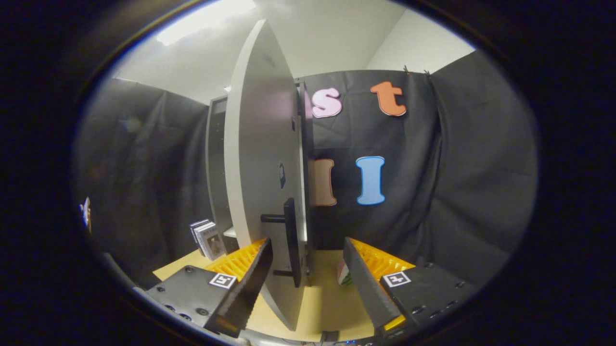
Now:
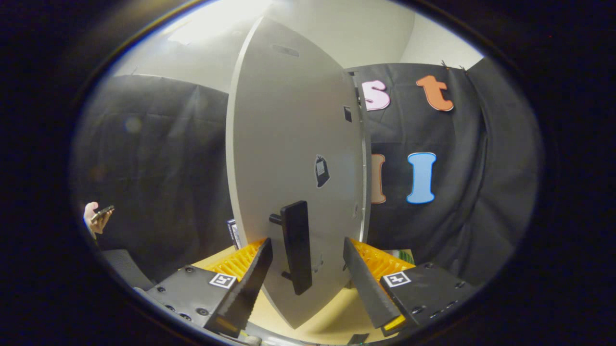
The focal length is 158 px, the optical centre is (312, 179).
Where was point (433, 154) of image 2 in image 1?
[381, 158]
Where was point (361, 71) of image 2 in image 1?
[316, 79]
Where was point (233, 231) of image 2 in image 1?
[195, 235]
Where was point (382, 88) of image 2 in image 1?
[336, 95]
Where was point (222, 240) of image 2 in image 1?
[186, 244]
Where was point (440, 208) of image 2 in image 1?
[392, 208]
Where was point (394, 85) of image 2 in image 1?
[348, 92]
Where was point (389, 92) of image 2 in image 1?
[342, 100]
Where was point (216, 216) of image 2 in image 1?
[179, 220]
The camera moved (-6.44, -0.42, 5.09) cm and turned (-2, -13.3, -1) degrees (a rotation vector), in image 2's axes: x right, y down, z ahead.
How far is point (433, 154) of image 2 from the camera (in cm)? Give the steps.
Match in image 1: (381, 158)
Lens distortion: too large to triangulate
Depth by eye ≈ 59.8 cm
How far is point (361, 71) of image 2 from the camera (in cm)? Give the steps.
Match in image 1: (316, 79)
Lens distortion: too large to triangulate
Depth by eye ≈ 67.4 cm
